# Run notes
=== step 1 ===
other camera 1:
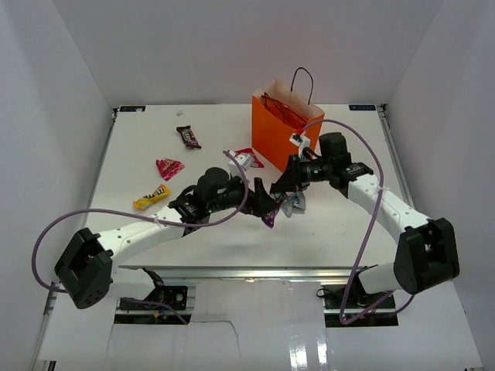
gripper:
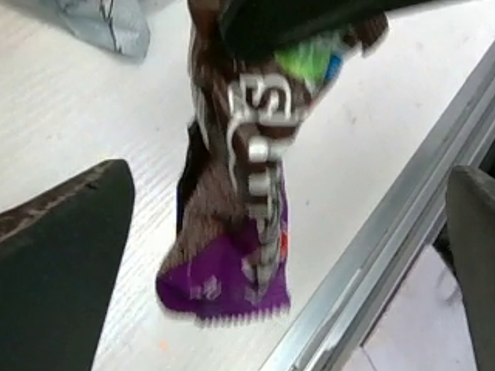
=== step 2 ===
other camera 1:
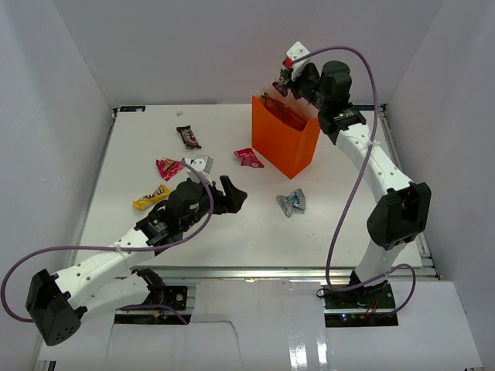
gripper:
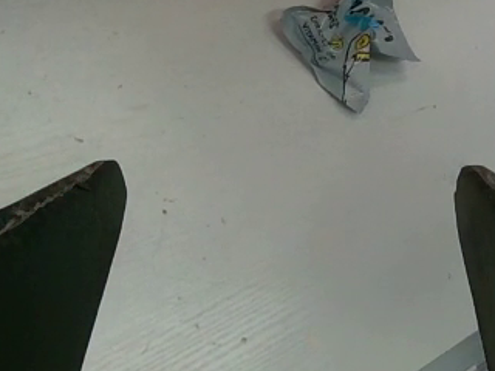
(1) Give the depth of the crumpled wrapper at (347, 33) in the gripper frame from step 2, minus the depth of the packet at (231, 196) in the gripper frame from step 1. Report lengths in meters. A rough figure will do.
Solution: 0.25 metres
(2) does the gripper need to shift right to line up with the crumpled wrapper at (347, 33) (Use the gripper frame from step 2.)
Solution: yes
